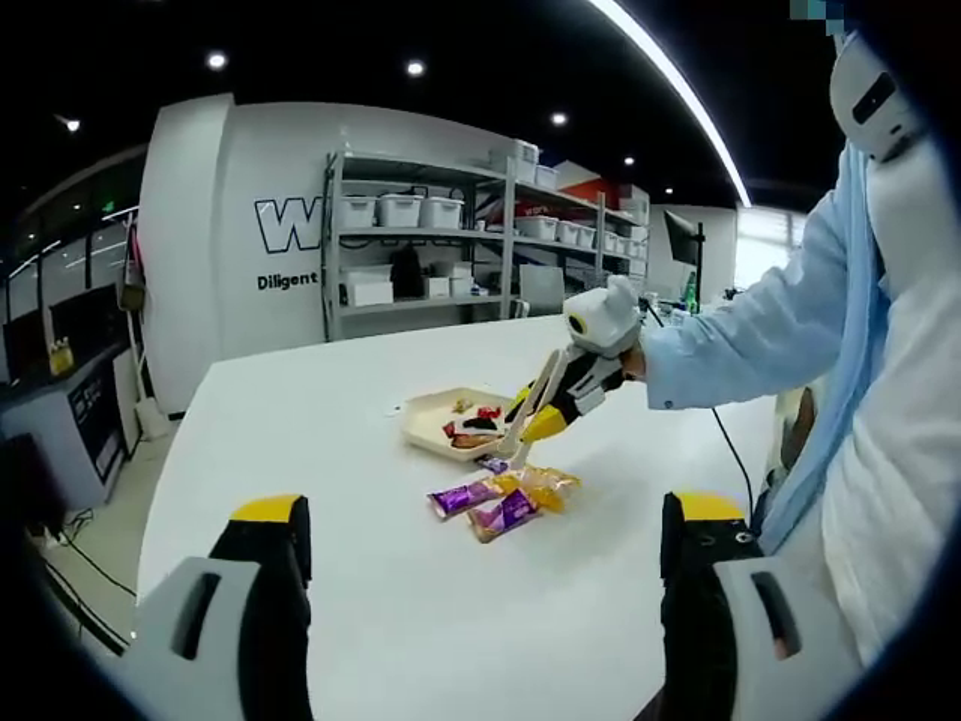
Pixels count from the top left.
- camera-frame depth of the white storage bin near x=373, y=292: 213 cm.
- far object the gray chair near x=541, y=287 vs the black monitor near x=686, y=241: The gray chair.
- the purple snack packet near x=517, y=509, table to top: 2 cm.
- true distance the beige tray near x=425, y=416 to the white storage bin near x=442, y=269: 244 cm.
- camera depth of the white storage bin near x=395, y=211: 204 cm.
